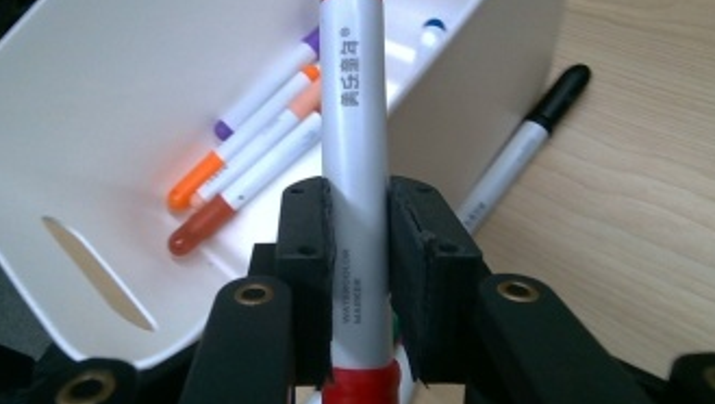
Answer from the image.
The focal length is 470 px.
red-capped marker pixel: 353,129
